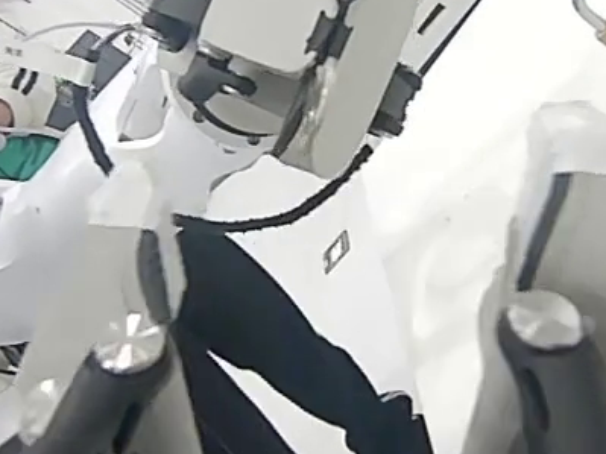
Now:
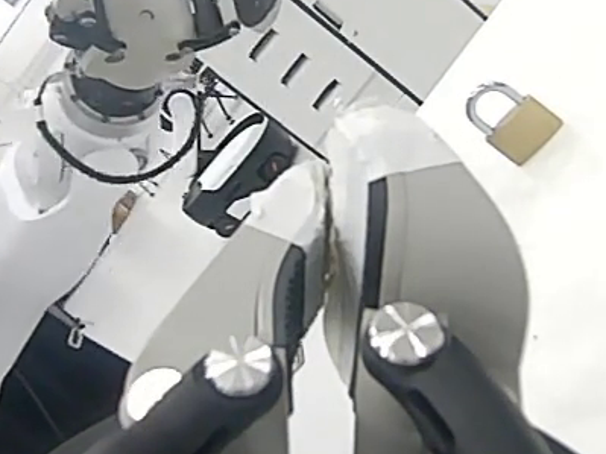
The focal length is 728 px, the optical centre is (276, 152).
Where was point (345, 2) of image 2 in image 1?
out of view
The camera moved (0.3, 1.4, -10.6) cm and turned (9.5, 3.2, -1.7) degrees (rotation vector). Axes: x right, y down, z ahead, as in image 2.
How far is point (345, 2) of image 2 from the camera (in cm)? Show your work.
Same point in image 1: out of view, so can't triangulate
Estimated depth ≈ 248.8 cm
